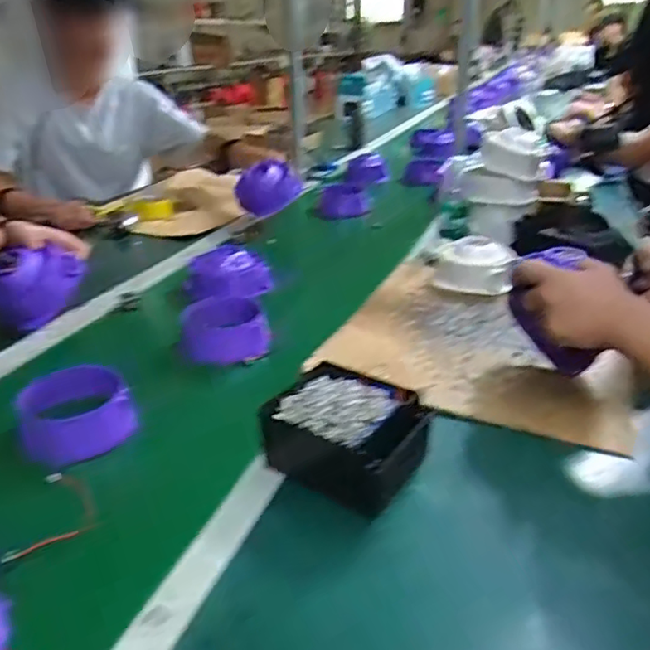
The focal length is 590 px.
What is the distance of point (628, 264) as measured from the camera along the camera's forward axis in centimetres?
83.1

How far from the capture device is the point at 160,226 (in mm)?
1387

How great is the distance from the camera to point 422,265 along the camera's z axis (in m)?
1.105

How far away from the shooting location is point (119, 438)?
0.685 metres

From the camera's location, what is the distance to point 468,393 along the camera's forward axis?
732 mm

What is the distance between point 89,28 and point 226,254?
2.744 feet

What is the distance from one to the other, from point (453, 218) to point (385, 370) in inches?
22.32

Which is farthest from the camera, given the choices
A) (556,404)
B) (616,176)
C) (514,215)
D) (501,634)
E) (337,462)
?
(616,176)

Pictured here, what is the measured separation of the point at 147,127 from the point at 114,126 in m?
0.084

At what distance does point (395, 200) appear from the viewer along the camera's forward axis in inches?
66.08

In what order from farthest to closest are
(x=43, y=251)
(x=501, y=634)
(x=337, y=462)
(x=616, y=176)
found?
(x=616, y=176) → (x=43, y=251) → (x=337, y=462) → (x=501, y=634)

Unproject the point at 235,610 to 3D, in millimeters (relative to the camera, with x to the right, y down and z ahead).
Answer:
(-71, 229, 477)

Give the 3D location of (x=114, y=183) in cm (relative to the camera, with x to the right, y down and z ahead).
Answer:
(-59.0, -39.7, 167.0)

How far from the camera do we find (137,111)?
1617 mm

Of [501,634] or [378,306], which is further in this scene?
[378,306]

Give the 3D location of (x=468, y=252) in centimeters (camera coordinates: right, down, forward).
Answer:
(25.4, -12.9, 105.8)

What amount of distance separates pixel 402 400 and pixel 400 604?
0.194 meters

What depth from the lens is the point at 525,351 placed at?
0.822m

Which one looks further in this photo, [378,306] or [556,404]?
[378,306]

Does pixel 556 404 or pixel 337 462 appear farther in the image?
pixel 556 404

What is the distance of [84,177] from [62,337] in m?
0.855

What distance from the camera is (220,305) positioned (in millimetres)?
865
